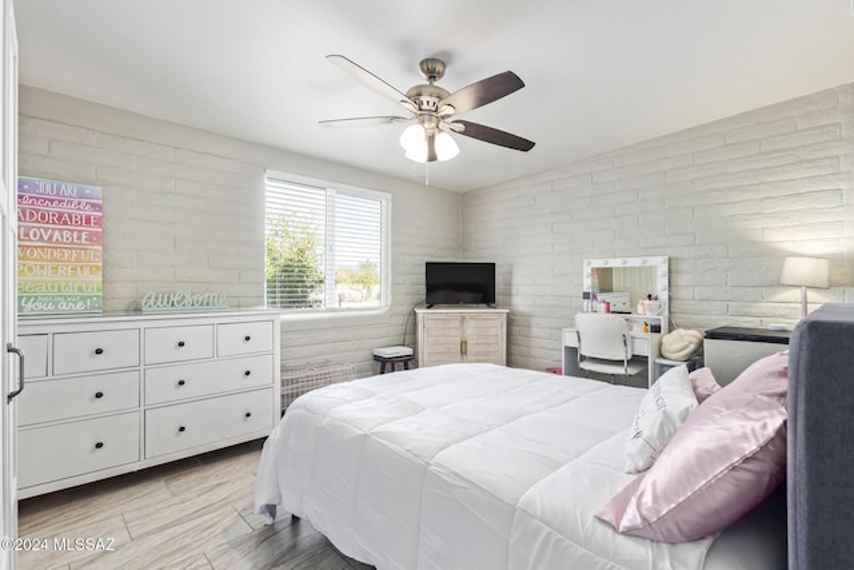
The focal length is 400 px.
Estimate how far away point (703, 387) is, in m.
1.545
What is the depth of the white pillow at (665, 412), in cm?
123.6
